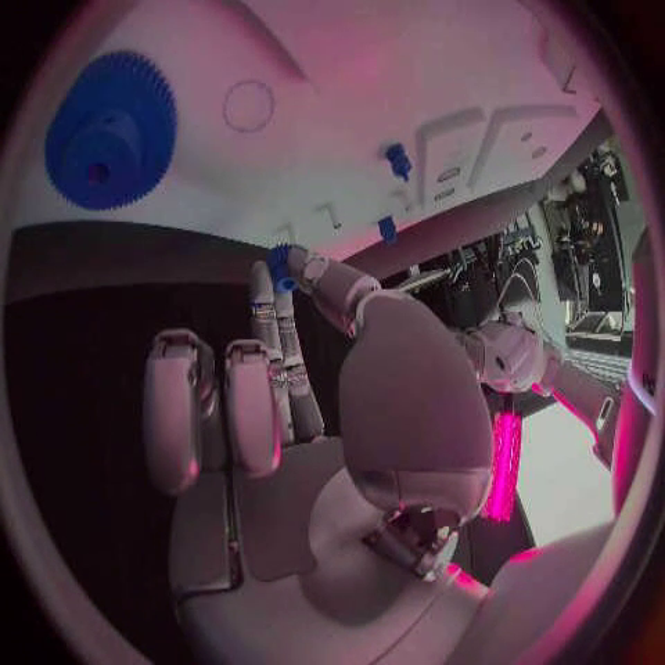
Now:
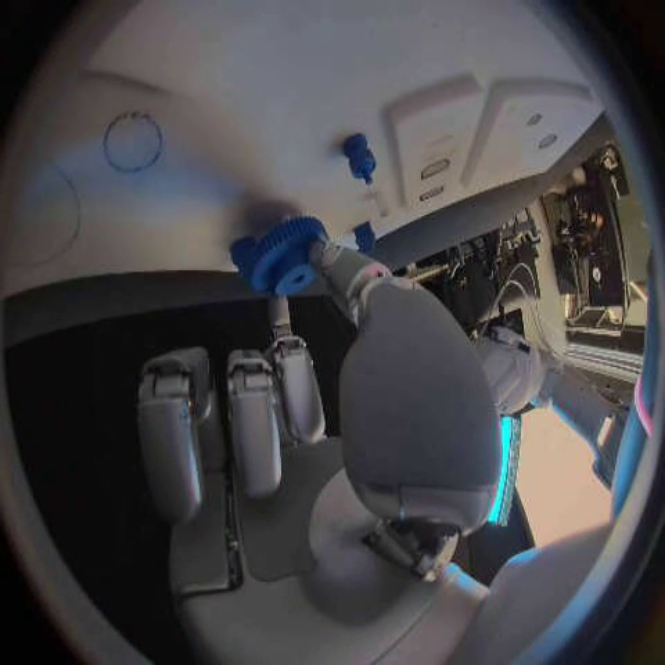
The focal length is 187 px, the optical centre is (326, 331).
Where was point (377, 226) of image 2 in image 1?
[399, 220]
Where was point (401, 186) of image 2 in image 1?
[421, 187]
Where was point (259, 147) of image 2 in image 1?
[333, 142]
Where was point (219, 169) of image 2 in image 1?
[300, 152]
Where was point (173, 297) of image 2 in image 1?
[210, 273]
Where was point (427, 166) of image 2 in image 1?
[443, 172]
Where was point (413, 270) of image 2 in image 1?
[416, 274]
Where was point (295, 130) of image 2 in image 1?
[360, 135]
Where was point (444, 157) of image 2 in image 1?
[456, 165]
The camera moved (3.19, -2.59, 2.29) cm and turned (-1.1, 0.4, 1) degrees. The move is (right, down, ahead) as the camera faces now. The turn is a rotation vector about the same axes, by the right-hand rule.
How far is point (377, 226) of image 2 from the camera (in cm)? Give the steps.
In image 1: (399, 220)
Lens distortion: too large to triangulate
Estimated depth ≈ 19.9 cm
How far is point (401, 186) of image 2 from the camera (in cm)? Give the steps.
In image 1: (421, 187)
Lens distortion: too large to triangulate
Estimated depth ≈ 12.9 cm
